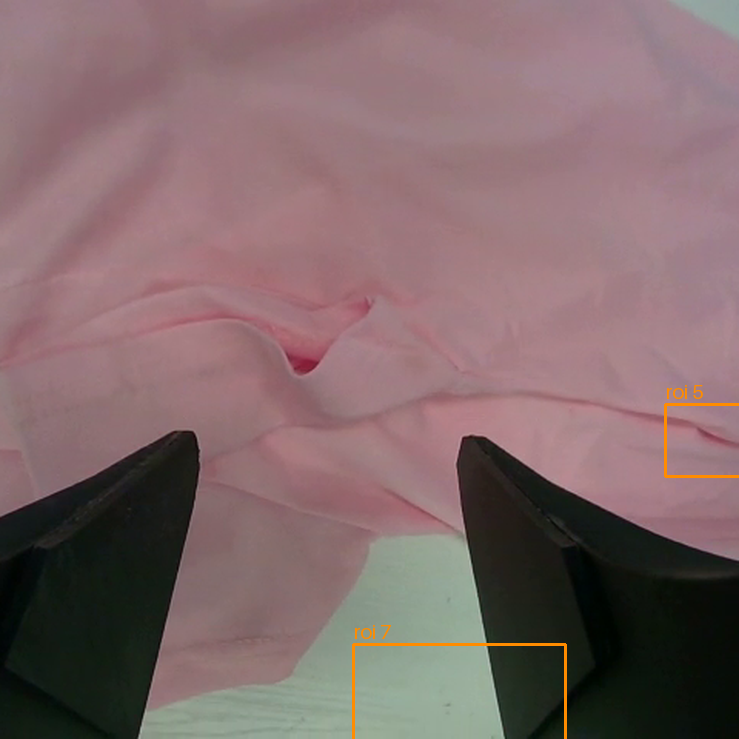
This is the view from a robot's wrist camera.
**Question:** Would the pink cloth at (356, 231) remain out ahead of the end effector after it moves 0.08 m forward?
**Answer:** Yes.

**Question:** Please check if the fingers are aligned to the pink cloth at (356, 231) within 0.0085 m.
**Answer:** No.

